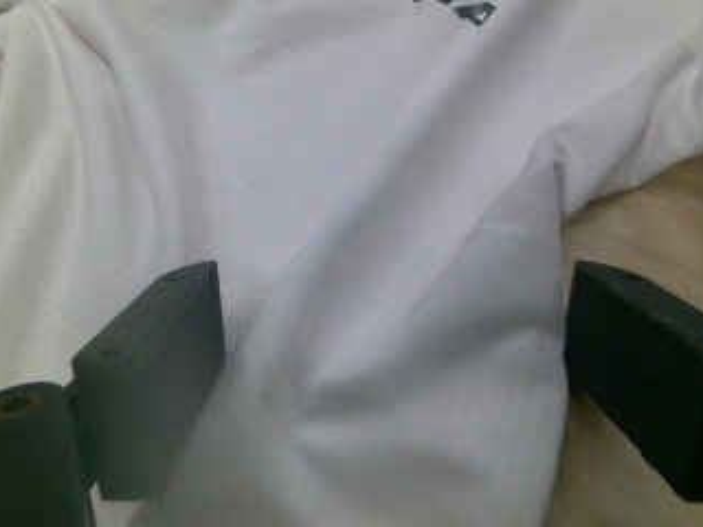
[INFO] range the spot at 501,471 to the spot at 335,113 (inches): 5
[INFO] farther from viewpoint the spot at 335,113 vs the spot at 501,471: spot at 335,113
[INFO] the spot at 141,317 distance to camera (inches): 3
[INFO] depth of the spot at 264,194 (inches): 6
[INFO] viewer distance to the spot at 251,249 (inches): 6
